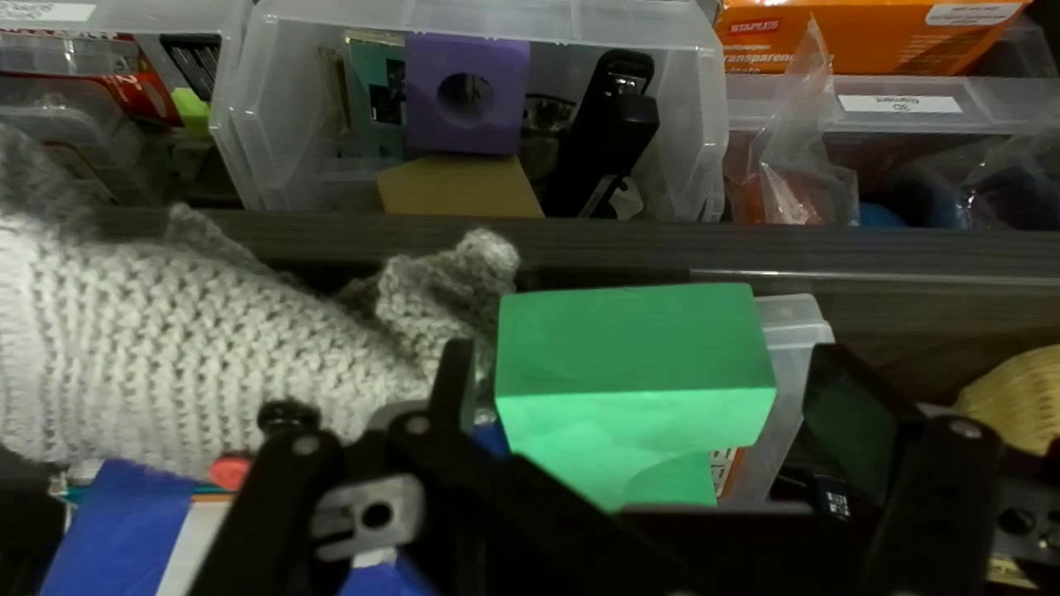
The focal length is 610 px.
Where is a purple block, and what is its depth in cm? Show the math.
Pixel: (472, 136)
Edge pixels: (406, 92), (525, 97)
Size in pixels = √((525 - 406)² + (97 - 92)²) = 119 px
Real size ≈ 7.5 cm
Depth = focal length · real size / size in pixels = 610 · 7.5 / 119 = 38.4 cm
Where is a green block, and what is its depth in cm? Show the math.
Pixel: (633, 348)
Edge pixels: (496, 404), (775, 390)
Size in pixels = √((775 - 496)² + (404 - 390)²) = 279 px
Real size ≈ 7.1 cm
Depth = focal length · real size / size in pixels = 610 · 7.1 / 279 = 15.5 cm
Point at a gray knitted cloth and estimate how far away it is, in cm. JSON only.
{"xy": [191, 348], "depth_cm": 16.6}
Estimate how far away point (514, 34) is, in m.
0.358
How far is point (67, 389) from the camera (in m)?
0.195
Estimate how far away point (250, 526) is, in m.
0.087
